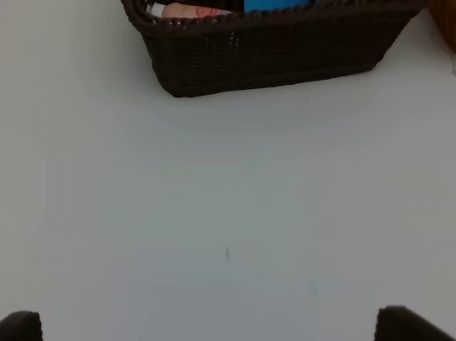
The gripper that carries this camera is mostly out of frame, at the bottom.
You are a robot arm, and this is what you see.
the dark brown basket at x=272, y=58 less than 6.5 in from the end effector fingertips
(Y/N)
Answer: N
